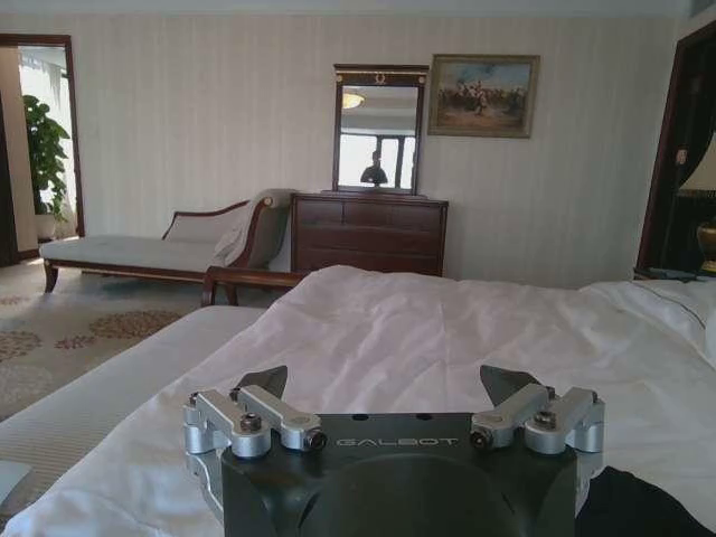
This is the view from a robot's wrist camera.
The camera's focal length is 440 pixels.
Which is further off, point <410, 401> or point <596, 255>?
point <596, 255>
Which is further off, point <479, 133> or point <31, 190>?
point <31, 190>
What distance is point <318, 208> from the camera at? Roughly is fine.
11 ft
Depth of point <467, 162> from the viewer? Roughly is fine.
11 ft
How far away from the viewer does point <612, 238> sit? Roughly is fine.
11 ft
